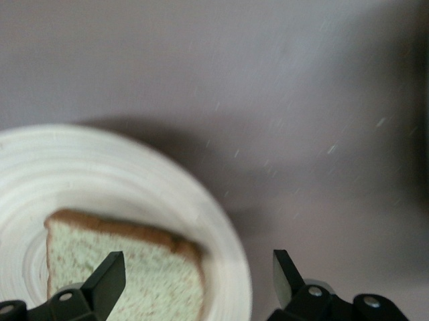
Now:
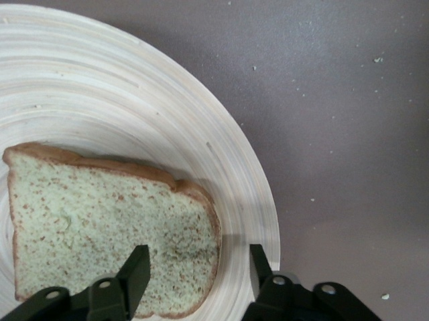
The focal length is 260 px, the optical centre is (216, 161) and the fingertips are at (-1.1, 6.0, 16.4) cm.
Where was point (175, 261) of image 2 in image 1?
[171, 303]
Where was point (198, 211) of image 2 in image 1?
[190, 267]
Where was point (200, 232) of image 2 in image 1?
[191, 282]
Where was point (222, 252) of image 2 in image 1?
[208, 296]
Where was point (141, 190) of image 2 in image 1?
[148, 251]
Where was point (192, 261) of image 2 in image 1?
[185, 303]
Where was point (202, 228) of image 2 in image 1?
[193, 280]
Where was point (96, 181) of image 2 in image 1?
[114, 243]
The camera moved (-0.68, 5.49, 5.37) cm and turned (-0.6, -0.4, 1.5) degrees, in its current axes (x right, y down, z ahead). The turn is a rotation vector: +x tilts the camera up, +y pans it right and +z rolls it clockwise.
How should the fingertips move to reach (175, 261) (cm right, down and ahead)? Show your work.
In image 1: (171, 303)
Lens distortion: small, but the shift is too small to rely on once the turn is undone
Depth by eye ≈ 16.7 cm
Right of the camera = (x - centre x) · depth / focal length = (175 - 216) · 16.7 / 260 = -2.6 cm
Down from the camera = (y - centre y) · depth / focal length = (261 - 161) · 16.7 / 260 = 6.4 cm
Offset = (right, down, depth) - fingertips = (-2.6, 6.4, 16.7) - (-1.1, 6.0, 16.4) = (-1.5, 0.4, 0.3) cm
Between the fingers? yes
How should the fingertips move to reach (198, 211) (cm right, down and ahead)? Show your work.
In image 1: (190, 267)
Lens distortion: small
Corrected for the turn = (190, 267) rotated by (0.6, 0.4, -1.5) degrees = (195, 264)
Shift in y = 264 - 211 = 53 px
Pixels from centre = 264 - 161 = 103 px
Depth = (focal length · move down - pixels from centre · move ahead) / shift = (260 · 5.49 - 103 · 5.37) / 53 = (1427.4 - 553.11) / 53 = 874.29 / 53 = 16.5 cm
Right of the camera = (x - centre x) · depth / focal length = (198 - 216) · 16.5 / 260 = -1.1 cm
Down from the camera = (y - centre y) · depth / focal length = (211 - 161) · 16.5 / 260 = 3.2 cm
Offset = (right, down, depth) - fingertips = (-1.1, 3.2, 16.5) - (-1.1, 6.0, 16.4) = (0.0, -2.8, 0.1) cm
Between the fingers? no
